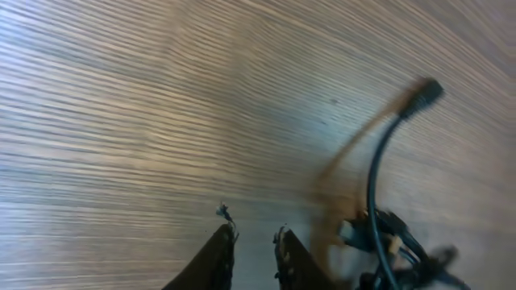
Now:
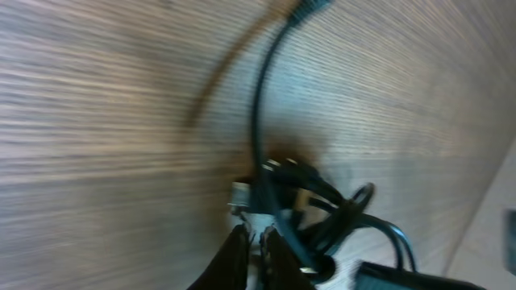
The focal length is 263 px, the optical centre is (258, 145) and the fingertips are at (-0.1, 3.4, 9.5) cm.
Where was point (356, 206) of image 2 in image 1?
[439, 264]
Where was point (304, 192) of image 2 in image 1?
[396, 241]
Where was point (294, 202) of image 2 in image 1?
[389, 247]
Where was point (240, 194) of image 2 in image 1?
[346, 230]
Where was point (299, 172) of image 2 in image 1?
[394, 223]
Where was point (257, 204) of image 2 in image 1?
[360, 240]
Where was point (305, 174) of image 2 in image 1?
[398, 225]
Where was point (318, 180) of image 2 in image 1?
[407, 234]
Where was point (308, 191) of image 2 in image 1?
[399, 241]
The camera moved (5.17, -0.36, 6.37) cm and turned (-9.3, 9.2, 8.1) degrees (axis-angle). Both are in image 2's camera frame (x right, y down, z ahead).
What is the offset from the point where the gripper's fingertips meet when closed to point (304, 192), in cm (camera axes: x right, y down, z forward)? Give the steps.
Match in image 1: (396, 241)
Lens distortion: small
Corrected for the turn = (396, 241) rotated by (9.3, -9.2, -8.1) degrees = (350, 175)
Disparity in x = 350 − 304 = 46 px
Pixels from centre = 350 − 258 = 92 px
Depth = (focal length × move right − pixels from centre × move ahead) / disparity = (263 × 5.17 − 92 × 6.37) / 46 = (1359.71 − 586.04) / 46 = 773.67 / 46 = 16.8 cm
Right of the camera = (x − centre x) × depth / focal length = (304 − 258) × 16.8 / 263 = 2.9 cm
Down from the camera = (y − centre y) × depth / focal length = (192 − 145) × 16.8 / 263 = 3.0 cm
From the fingertips = (right, down, depth) − fingertips = (2.9, 3.0, 16.8) − (-0.1, 3.4, 9.5) = (3.0, -0.4, 7.3) cm
If I closed now, would that point be between the fingertips? no
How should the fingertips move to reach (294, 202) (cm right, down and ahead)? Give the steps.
Match in image 1: (389, 247)
Lens distortion: small
Corrected for the turn = (389, 247) rotated by (9.3, -9.2, -8.1) degrees = (344, 181)
Disparity in x = 344 − 294 = 50 px
Pixels from centre = 344 − 258 = 86 px
Depth = (focal length × move right − pixels from centre × move ahead) / disparity = (263 × 5.17 − 86 × 6.37) / 50 = (1359.71 − 547.82) / 50 = 811.89 / 50 = 16.2 cm
Right of the camera = (x − centre x) × depth / focal length = (294 − 258) × 16.2 / 263 = 2.2 cm
Down from the camera = (y − centre y) × depth / focal length = (202 − 145) × 16.2 / 263 = 3.5 cm
From the fingertips = (right, down, depth) − fingertips = (2.2, 3.5, 16.2) − (-0.1, 3.4, 9.5) = (2.3, 0.1, 6.7) cm
If I closed now, would that point be between the fingertips? no
